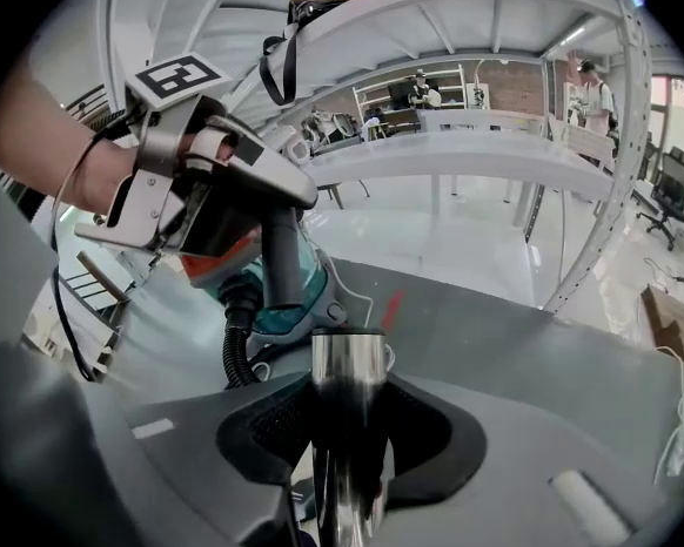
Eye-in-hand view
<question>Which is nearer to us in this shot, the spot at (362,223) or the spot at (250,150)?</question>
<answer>The nearer one is the spot at (250,150).</answer>
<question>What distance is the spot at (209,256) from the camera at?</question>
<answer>Roughly 15.1 cm.</answer>
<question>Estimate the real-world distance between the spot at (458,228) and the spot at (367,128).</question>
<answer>approx 342.3 cm</answer>
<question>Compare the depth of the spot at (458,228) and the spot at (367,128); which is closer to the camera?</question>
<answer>Closer: the spot at (458,228)</answer>
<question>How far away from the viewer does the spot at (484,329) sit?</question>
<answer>It's about 35.7 cm away.</answer>
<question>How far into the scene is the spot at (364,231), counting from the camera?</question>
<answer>Maybe 105.3 cm.</answer>
